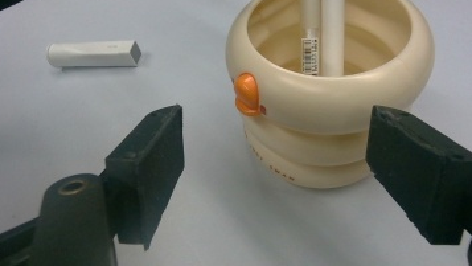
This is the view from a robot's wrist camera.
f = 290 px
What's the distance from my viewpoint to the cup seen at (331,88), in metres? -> Relative to the camera, the cup seen at (331,88) sits at a depth of 0.115 m.
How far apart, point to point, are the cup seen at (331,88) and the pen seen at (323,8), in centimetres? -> The Euclidean distance from the cup seen at (331,88) to the pen seen at (323,8) measures 6.2 cm.
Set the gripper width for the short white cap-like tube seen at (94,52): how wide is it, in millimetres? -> The physical width of the short white cap-like tube seen at (94,52) comes out to 23 mm.
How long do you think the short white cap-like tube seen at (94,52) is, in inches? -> Based on the photo, the length of the short white cap-like tube seen at (94,52) is estimated at 3.6 in.
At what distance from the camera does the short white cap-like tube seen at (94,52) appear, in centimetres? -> Seen from the camera, the short white cap-like tube seen at (94,52) lies at a depth of 27.7 cm.
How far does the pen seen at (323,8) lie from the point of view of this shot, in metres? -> The camera is separated from the pen seen at (323,8) by 0.157 m.
